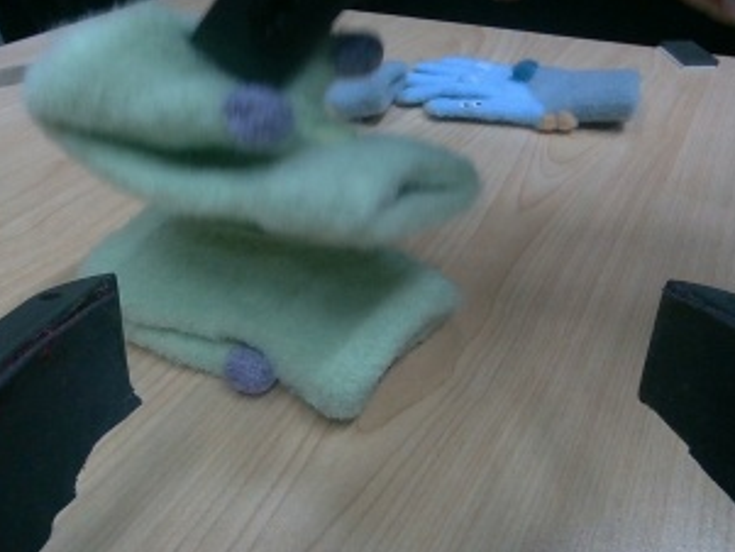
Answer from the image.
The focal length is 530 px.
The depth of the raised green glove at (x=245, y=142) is 4.7 in.
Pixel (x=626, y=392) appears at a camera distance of 6.2 in.
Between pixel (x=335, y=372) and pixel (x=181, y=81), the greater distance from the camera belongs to pixel (x=335, y=372).
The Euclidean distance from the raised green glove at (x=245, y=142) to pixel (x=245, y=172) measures 0.3 in.
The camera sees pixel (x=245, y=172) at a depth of 4.9 in.
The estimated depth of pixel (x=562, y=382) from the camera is 6.3 in.
